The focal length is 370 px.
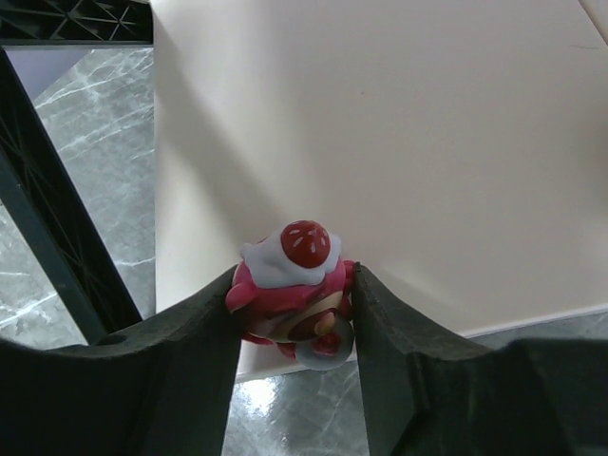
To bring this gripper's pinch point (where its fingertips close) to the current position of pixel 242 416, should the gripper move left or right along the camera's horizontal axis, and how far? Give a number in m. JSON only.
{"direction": "left", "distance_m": 0.026}

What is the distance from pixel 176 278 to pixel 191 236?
0.069 ft

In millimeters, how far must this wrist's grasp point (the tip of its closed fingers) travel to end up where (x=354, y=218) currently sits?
36

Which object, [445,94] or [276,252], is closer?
[276,252]

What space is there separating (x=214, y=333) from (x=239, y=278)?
2.3cm

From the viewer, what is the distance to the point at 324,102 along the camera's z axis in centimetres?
18.9

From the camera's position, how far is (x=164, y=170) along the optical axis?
0.633 feet

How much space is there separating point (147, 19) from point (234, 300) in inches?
8.31

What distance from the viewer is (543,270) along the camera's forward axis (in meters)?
0.14

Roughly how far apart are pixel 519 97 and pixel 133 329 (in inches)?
7.12

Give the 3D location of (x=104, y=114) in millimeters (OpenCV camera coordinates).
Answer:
(-141, -76, 252)

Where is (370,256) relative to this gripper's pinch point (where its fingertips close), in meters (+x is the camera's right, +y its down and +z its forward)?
(0.030, -0.006, 0.008)

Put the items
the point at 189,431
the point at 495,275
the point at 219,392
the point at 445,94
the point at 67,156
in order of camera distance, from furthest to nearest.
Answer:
the point at 67,156 → the point at 445,94 → the point at 495,275 → the point at 219,392 → the point at 189,431

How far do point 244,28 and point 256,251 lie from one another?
159mm

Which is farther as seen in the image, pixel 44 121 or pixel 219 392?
pixel 44 121

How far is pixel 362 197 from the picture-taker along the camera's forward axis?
0.550 feet

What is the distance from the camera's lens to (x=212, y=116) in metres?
0.20

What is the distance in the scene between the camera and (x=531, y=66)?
0.17 metres

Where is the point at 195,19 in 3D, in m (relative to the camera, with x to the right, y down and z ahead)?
(-0.071, -0.127, 0.228)

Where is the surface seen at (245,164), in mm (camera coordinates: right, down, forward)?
(-33, -30, 185)

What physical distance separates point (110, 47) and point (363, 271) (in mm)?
172

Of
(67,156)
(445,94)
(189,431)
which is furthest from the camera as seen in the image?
(67,156)

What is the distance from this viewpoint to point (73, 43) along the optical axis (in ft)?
0.53

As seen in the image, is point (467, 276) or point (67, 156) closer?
point (467, 276)

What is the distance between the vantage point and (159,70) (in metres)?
0.22

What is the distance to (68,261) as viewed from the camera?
0.471 feet

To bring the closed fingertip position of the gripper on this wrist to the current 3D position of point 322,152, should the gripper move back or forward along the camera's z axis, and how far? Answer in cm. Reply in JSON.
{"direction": "forward", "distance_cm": 3.0}
